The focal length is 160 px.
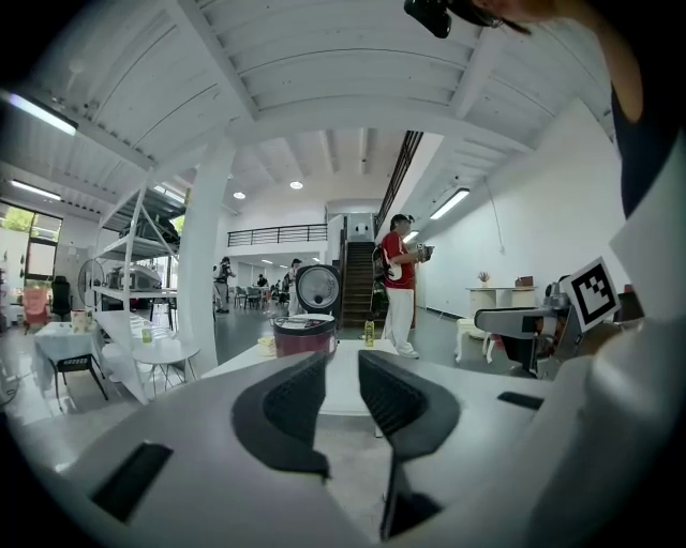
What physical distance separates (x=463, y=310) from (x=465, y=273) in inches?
31.10

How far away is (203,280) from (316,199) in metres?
6.37

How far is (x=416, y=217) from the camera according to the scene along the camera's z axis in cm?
384.9

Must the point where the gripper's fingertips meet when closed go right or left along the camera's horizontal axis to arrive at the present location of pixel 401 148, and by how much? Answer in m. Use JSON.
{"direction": "right", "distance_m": 1.256}

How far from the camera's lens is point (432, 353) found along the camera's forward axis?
178.6cm

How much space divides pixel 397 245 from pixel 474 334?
6.057ft

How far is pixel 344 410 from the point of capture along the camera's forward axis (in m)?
0.37

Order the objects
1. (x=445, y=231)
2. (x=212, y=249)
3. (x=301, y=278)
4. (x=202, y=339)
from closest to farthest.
(x=301, y=278), (x=202, y=339), (x=212, y=249), (x=445, y=231)

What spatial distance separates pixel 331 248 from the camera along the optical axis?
3.02 metres

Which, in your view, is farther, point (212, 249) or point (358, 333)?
point (358, 333)

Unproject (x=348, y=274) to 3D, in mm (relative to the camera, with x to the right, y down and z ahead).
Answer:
(157, 34, 4598)

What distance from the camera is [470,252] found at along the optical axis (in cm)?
272.1

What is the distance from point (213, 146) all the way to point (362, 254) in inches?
204.46

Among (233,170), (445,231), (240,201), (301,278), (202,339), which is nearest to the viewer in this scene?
(301,278)

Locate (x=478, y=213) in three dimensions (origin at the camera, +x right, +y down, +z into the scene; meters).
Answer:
(2.470, -1.098, 2.355)

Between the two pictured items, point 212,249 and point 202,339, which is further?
point 212,249

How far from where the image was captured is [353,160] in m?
5.67

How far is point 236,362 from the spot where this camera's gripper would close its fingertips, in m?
0.78

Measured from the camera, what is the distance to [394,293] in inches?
66.74

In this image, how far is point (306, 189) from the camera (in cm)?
656.2

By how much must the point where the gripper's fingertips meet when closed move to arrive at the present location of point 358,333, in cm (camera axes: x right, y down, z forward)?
(24.7, 95.9, 250.9)

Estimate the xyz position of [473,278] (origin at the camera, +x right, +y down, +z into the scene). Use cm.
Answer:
(249.8, 10.6, 263.2)

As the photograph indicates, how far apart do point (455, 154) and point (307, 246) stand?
18.766ft

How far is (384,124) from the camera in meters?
1.20

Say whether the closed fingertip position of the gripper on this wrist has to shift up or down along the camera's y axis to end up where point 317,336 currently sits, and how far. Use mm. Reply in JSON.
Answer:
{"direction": "down", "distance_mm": 179}

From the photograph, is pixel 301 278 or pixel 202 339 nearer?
pixel 301 278

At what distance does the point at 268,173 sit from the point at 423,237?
6263mm
